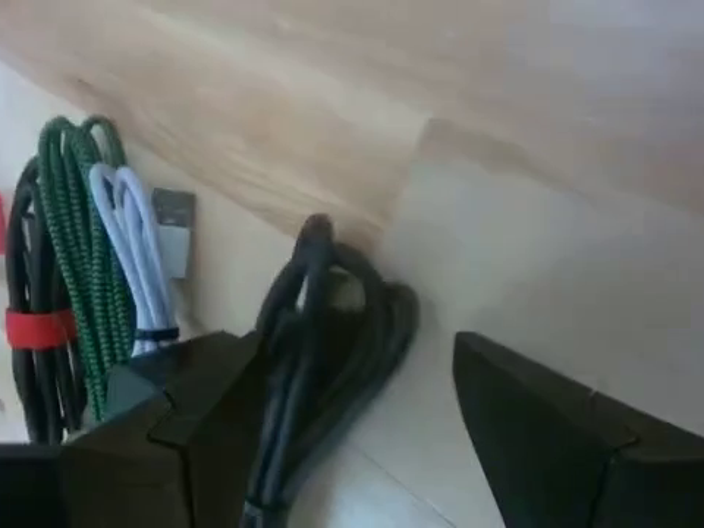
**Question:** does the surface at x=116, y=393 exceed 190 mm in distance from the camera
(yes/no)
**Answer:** No

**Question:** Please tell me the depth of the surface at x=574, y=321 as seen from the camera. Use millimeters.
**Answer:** About 100 mm

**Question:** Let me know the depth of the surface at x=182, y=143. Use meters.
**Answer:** About 0.154 m

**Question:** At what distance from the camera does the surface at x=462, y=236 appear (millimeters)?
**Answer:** About 110 mm

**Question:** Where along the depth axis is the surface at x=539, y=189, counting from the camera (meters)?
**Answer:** About 0.101 m

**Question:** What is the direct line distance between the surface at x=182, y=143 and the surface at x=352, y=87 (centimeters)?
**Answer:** About 6.6 cm

